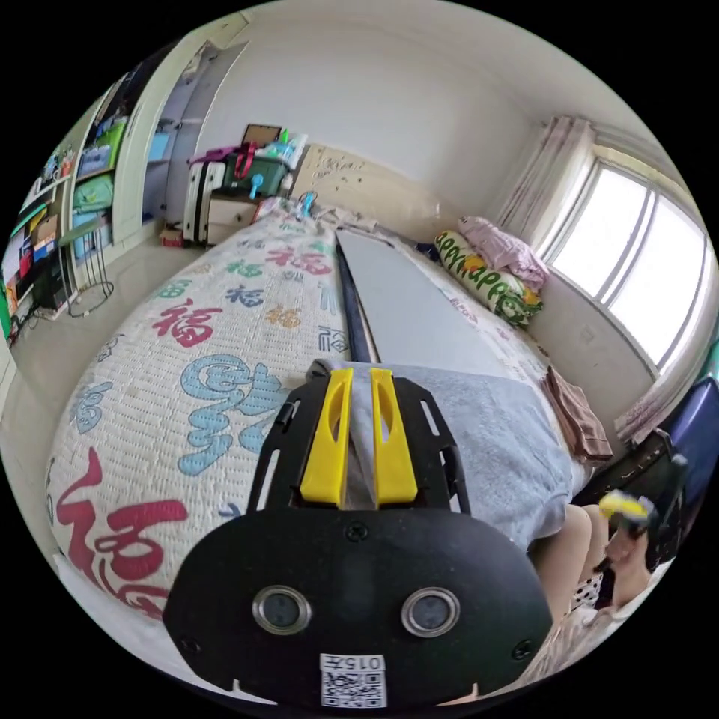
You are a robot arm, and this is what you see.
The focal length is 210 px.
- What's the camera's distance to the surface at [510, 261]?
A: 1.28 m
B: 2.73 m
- A
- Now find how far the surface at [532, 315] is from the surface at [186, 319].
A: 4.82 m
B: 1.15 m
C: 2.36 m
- C
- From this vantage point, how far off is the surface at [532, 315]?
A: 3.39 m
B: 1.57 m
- B
